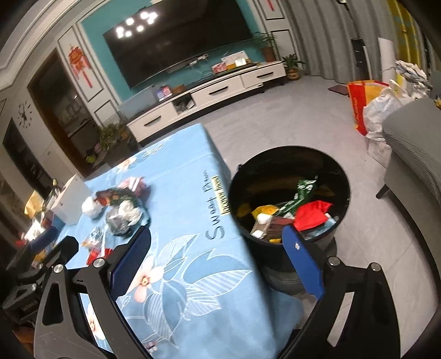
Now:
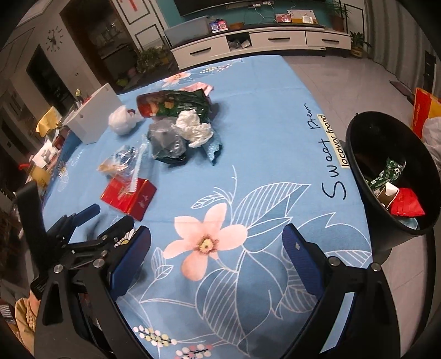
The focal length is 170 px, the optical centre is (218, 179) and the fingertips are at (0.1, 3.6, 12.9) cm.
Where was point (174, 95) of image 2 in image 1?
[116, 191]
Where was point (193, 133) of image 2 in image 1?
[129, 216]
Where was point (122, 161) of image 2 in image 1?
[96, 238]
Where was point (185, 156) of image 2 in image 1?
[130, 231]
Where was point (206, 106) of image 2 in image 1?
[135, 196]
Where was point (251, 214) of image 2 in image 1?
[165, 259]
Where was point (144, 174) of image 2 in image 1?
[110, 245]
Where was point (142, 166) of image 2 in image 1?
[108, 240]
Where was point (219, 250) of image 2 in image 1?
[151, 282]
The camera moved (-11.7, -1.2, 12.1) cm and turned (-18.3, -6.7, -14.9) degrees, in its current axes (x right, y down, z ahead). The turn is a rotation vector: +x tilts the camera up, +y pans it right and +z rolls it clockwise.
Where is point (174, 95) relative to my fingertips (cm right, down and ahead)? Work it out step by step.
Match in image 1: (116, 191)
Lens distortion: too large to triangulate
Depth ≈ 23.5 cm
Right of the camera ≈ -6.8 cm
Down from the camera ≈ -13.0 cm
From the fingertips = (right, down, depth) − fingertips = (-6.8, -13.0, 23.5) − (0.1, 3.6, 12.9) = (-6.9, -16.6, 10.6) cm
Between the fingers? no
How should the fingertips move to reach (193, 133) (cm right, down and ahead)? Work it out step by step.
Match in image 1: (129, 216)
Lens distortion: too large to triangulate
Depth ≈ 22.1 cm
Right of the camera ≈ -3.4 cm
Down from the camera ≈ -6.2 cm
From the fingertips = (right, down, depth) − fingertips = (-3.4, -6.2, 22.1) − (0.1, 3.6, 12.9) = (-3.5, -9.8, 9.2) cm
Between the fingers? no
